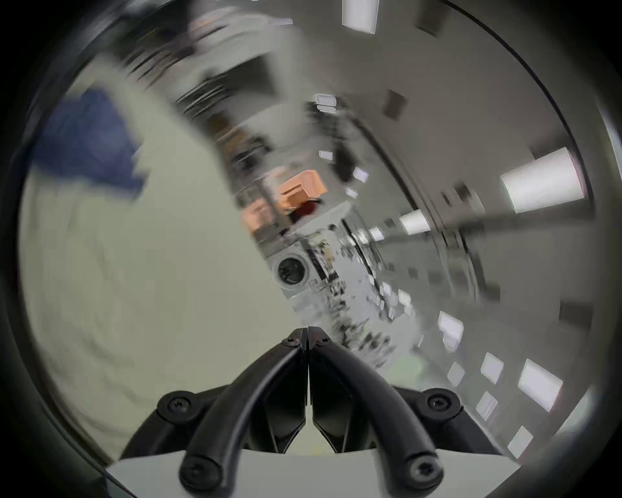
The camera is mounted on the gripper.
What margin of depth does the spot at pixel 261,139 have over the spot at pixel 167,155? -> 504 cm
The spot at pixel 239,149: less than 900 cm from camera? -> yes
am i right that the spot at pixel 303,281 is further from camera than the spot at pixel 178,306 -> yes
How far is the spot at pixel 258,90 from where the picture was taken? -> 443 cm
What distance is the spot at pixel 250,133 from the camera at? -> 508 cm
